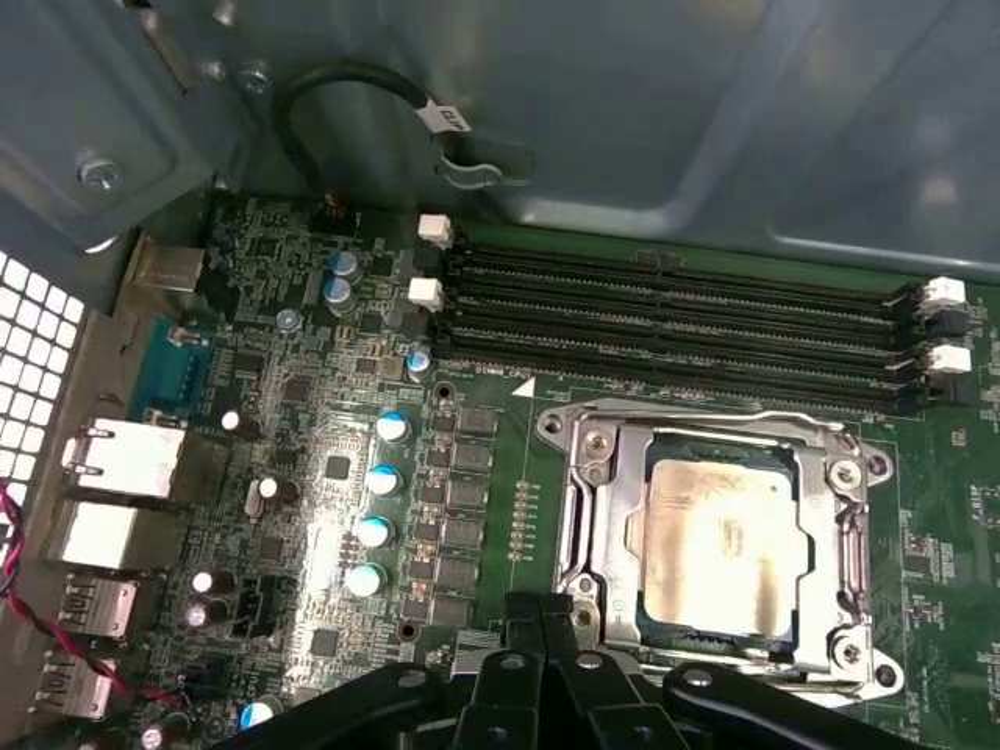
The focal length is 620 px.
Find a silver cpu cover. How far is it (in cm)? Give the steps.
Location: (713, 542)
Edge pixels: (560, 540), (867, 563)
Apparent size = √((867 - 560)² + (563 - 540)²) = 308 px
Physical size ≈ 8.2 cm
Distance from the camera = focal length · physical size / apparent size = 620 · 8.2 / 308 = 16.5 cm
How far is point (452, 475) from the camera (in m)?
0.17
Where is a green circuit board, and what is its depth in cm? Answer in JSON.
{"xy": [321, 382], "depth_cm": 18.1}
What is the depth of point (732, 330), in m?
0.19
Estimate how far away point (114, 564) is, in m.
0.14
